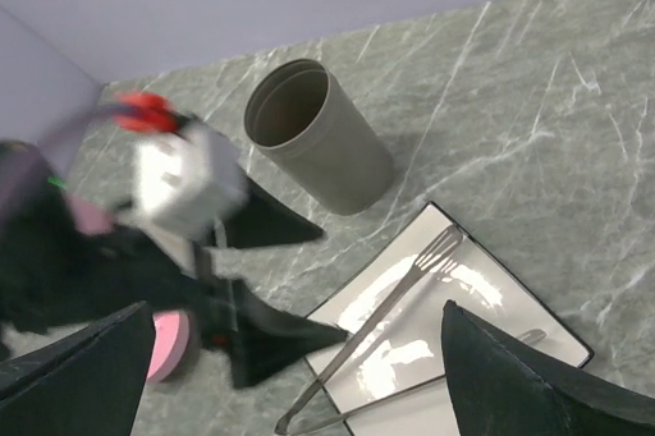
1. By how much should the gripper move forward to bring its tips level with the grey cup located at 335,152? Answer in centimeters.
31.9 cm.
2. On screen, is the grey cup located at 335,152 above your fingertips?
Yes.
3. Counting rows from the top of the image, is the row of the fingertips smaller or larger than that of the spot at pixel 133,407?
Smaller.
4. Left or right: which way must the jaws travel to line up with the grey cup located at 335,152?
Right.
